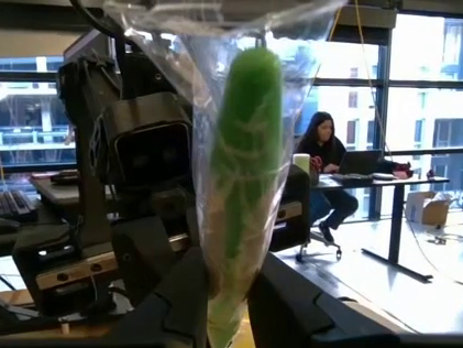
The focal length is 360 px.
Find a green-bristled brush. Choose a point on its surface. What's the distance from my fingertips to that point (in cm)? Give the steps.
Where the fingertips would meet: at (230, 258), depth: about 10.9 cm
Green-bristled brush: at (246, 158), depth: about 7.0 cm
Ahead = object depth - fingertip depth = 7.0 - 10.9 = -3.9 cm
Right of the fingertips: about -0.1 cm
Down from the fingertips: about -2.6 cm
Straight-line distance = sqrt(ahead^2 + right^2 + down^2) = sqrt((-3.9)^2 + (-0.1)^2 + (-2.6)^2) = 4.7 cm
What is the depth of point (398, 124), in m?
4.126
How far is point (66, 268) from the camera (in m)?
0.209
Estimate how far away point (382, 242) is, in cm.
356.9
